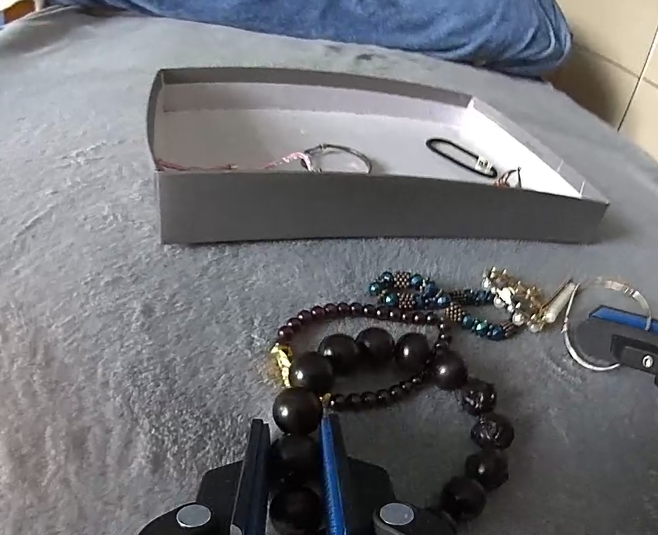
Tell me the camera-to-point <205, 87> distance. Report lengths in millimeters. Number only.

305

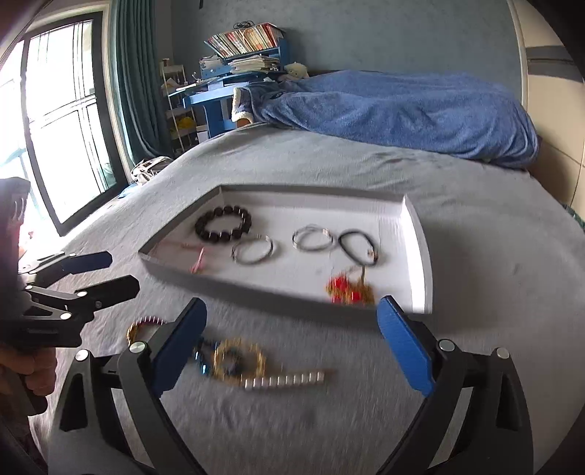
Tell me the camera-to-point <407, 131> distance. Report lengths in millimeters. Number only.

683

